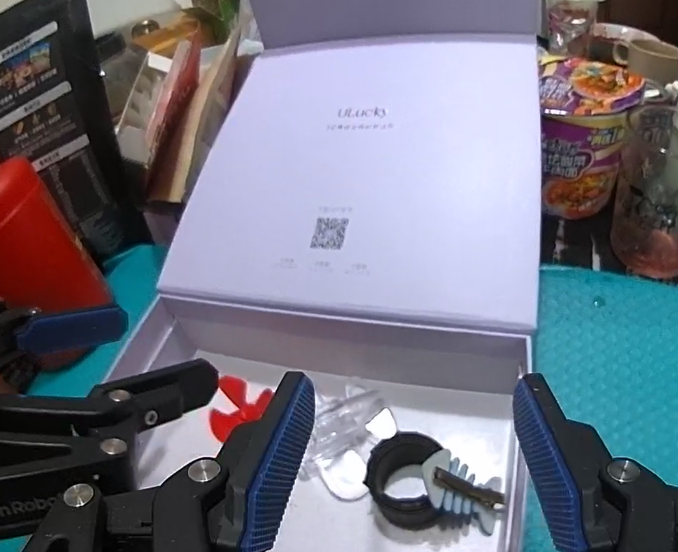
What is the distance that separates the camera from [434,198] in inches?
9.16

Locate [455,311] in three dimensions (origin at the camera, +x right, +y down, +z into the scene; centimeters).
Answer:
(5.4, 1.7, 20.5)

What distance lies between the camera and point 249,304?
244 mm

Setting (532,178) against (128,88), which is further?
(128,88)

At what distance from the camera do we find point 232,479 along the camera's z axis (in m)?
0.080

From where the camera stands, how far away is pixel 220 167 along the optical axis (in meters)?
0.294

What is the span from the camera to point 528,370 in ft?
0.591

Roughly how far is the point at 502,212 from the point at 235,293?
0.150 meters

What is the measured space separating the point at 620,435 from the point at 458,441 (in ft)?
0.288

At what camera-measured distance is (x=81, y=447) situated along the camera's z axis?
96 millimetres

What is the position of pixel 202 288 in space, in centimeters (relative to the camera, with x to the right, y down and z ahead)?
(-8.1, 0.7, 25.7)

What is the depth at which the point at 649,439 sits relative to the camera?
185 millimetres

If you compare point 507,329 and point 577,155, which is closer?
point 507,329

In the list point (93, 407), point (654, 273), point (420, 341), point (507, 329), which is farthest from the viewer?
point (654, 273)

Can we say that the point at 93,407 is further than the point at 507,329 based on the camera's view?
No

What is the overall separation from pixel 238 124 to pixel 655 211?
293 millimetres

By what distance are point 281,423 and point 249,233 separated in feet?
0.580

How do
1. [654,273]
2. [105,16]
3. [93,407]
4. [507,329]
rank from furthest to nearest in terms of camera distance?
1. [105,16]
2. [654,273]
3. [507,329]
4. [93,407]

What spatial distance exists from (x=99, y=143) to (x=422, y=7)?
27.7 cm

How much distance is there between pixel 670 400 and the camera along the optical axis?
193 mm

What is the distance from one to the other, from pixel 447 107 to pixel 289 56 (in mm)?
147

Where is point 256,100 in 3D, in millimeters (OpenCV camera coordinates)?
(-64, -128, 313)

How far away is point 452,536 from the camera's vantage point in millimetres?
183
